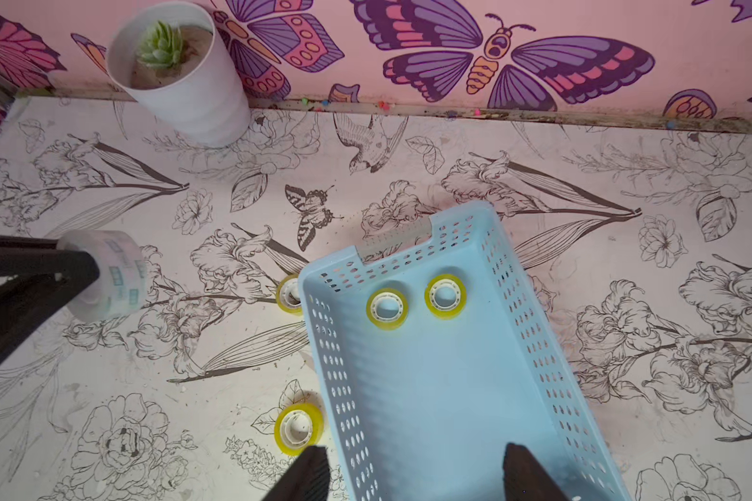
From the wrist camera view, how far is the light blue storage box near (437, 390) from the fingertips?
27.4 centimeters
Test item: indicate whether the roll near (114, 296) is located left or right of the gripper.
left
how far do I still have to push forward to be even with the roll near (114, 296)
9.9 centimeters
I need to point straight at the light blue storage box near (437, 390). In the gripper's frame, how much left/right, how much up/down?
2.3 centimeters right / 17.4 centimeters down
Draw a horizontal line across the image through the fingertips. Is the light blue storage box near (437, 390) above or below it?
above
